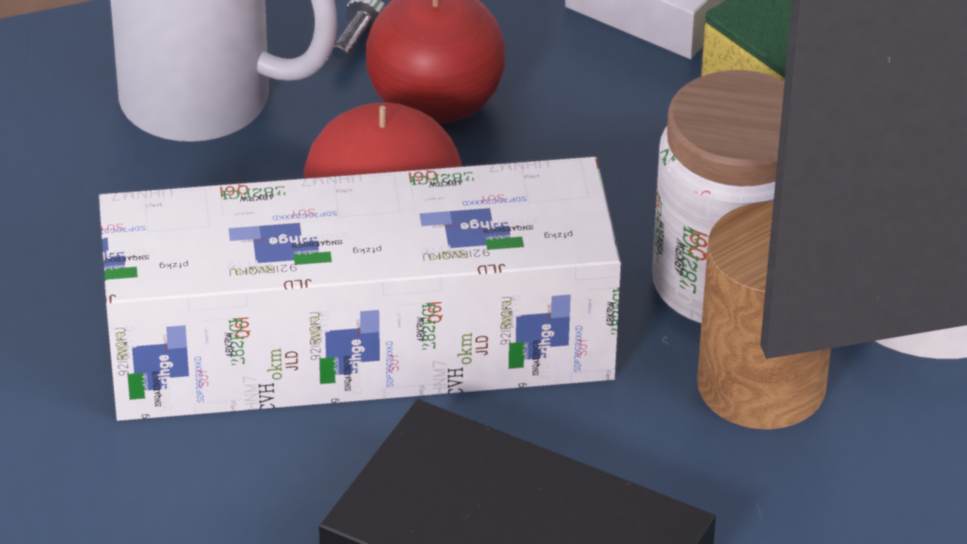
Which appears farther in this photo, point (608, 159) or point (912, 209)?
point (608, 159)

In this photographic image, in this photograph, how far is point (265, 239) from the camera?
55.92 inches

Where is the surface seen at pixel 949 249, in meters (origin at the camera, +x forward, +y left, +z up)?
(1.325, -0.179, 0.009)

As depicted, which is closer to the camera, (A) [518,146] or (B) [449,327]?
(B) [449,327]

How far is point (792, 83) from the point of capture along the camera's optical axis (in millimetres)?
1246

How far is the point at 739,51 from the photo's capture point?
1.57m

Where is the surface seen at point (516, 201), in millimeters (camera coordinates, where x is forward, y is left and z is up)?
(1439, -14, 30)

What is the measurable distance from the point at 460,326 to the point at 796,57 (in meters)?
0.25

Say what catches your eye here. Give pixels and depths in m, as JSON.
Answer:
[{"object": "bolt", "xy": [357, 24], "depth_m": 1.611}]

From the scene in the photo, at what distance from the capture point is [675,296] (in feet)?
4.85

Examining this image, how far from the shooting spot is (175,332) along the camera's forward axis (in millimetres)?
1408

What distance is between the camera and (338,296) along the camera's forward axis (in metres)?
1.41

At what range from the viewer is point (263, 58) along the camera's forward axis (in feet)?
5.13

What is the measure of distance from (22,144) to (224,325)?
0.670 feet

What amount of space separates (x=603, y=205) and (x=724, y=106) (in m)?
0.07

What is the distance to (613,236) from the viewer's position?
4.671ft

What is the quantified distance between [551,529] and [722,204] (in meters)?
0.16

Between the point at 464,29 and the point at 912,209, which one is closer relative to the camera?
the point at 912,209
